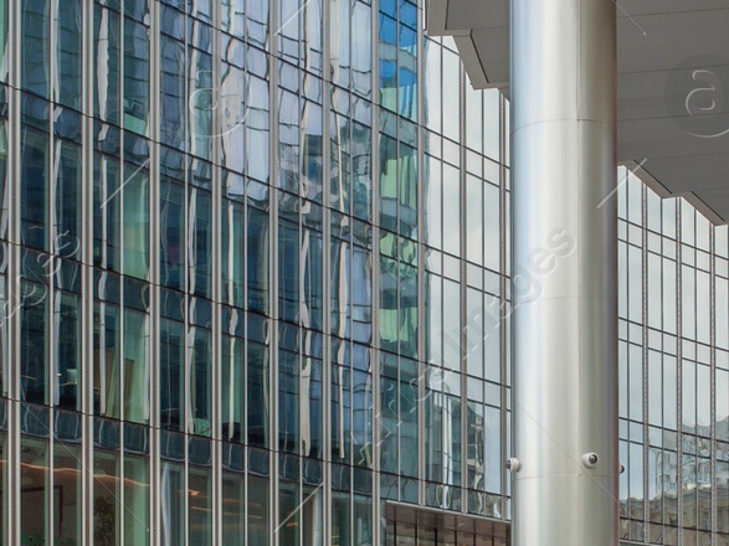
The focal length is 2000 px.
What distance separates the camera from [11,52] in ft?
118

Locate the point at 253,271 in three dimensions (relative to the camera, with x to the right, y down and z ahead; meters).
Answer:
(-2.32, -0.03, 42.31)

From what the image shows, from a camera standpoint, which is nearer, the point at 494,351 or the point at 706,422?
the point at 494,351

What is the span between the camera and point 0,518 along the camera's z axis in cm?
3486

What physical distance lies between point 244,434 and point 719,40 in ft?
64.2

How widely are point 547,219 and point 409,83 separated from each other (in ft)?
109

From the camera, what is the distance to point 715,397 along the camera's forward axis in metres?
64.4

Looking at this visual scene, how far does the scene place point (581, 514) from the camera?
1606 cm

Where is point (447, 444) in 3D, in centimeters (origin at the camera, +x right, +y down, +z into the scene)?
(210, 433, 5018)

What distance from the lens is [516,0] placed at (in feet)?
56.2

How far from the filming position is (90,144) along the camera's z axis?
3777cm

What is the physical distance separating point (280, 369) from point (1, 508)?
9.54m

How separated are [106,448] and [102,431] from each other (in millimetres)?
339

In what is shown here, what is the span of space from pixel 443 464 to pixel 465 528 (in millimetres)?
3192

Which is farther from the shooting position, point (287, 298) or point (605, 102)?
point (287, 298)

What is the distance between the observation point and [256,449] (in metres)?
42.2

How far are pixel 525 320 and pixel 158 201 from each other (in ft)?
77.6

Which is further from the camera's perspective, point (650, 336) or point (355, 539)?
point (650, 336)

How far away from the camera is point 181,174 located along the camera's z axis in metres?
40.2

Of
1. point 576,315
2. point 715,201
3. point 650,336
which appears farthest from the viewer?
point 650,336

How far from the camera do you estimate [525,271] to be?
53.5ft

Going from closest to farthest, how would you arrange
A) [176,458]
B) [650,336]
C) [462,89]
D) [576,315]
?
[576,315], [176,458], [462,89], [650,336]

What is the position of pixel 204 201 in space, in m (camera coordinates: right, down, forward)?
(-3.24, -1.44, 40.81)
